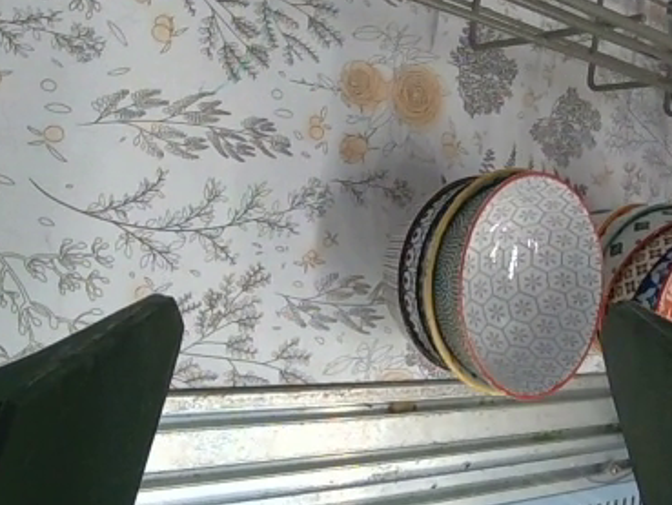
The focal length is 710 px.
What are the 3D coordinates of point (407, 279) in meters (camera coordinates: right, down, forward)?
(0.038, 0.014, 0.373)

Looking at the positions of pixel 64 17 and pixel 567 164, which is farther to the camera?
pixel 567 164

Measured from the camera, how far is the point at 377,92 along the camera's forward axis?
0.43m

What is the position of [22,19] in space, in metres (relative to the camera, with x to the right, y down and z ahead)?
(-0.145, -0.108, 0.333)

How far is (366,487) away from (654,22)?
0.43 m

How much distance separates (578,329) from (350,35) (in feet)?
0.71

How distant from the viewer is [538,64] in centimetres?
49.1

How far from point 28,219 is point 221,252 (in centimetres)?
9.6

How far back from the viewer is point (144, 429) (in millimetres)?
138

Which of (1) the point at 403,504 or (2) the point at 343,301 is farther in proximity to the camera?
(1) the point at 403,504

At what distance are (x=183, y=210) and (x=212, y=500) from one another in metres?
0.16

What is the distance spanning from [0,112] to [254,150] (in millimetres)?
124

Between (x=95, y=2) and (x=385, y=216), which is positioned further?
(x=385, y=216)

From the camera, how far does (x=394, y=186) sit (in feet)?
1.45

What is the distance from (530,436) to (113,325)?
45.5cm

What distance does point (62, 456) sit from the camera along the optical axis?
0.11 m

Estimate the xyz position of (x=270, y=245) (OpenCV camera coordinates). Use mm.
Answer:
(-36, -5, 405)

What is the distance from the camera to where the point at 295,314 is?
41.8 cm

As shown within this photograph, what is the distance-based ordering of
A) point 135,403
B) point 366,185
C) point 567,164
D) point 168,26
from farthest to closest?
1. point 567,164
2. point 366,185
3. point 168,26
4. point 135,403

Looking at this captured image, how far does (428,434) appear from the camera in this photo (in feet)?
1.55

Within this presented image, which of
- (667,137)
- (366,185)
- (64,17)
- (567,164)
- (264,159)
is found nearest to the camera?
(64,17)

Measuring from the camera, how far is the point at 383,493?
1.506ft

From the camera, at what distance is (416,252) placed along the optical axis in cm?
36.7
